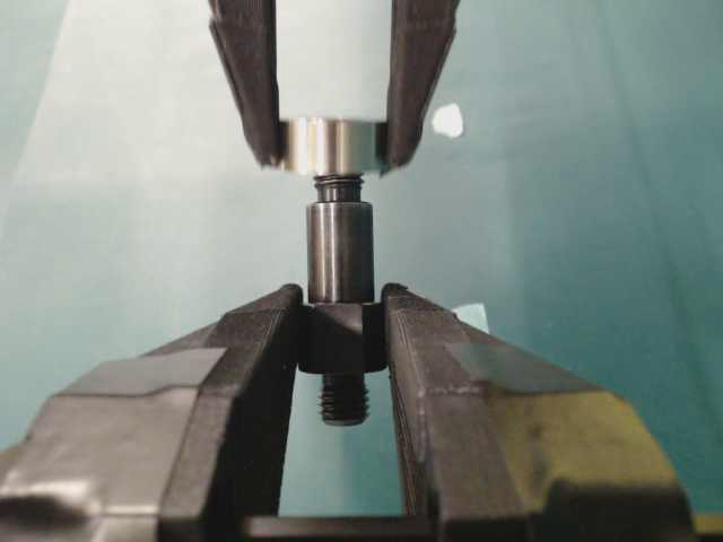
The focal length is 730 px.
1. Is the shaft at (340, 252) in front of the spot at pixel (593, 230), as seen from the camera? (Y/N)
Y.
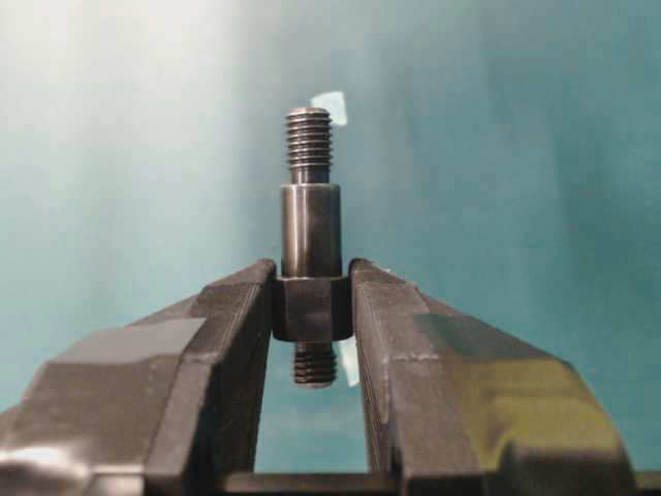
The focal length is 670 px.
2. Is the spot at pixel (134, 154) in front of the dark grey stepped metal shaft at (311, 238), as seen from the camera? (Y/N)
N.
